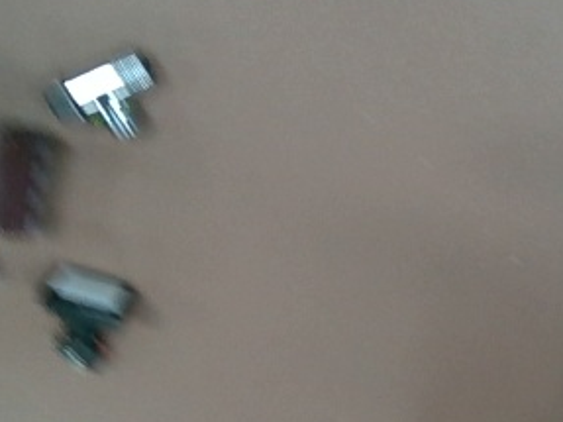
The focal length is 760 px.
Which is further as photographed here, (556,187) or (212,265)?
(212,265)

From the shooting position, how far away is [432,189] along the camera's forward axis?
45.5 centimetres

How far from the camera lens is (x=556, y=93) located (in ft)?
1.41

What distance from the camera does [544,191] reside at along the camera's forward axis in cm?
44.8

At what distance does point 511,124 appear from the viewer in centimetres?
43.8

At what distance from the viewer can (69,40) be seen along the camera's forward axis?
0.45 metres

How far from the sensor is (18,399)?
0.53m

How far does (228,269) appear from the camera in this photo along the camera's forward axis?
48.6 cm

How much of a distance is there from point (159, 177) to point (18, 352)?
161 mm

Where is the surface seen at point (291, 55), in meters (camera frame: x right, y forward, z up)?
(0.007, 0.441, 0.086)

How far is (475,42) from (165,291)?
0.24 metres

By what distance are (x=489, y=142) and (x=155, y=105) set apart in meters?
0.20

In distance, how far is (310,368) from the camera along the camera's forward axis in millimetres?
503

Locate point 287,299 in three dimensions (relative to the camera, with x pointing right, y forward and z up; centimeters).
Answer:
(0.4, 48.9, -5.7)

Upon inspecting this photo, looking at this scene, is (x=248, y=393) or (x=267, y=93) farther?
(x=248, y=393)

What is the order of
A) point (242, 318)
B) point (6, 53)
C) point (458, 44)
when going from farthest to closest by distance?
point (242, 318) > point (6, 53) > point (458, 44)

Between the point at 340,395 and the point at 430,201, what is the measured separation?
0.489 ft

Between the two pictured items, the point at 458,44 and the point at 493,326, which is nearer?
the point at 458,44

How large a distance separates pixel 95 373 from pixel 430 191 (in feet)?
0.84

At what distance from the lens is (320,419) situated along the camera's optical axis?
20.26 inches

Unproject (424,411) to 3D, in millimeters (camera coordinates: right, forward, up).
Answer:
(98, 504, -137)

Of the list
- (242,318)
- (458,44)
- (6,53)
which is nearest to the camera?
(458,44)

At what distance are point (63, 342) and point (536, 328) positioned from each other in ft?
1.01
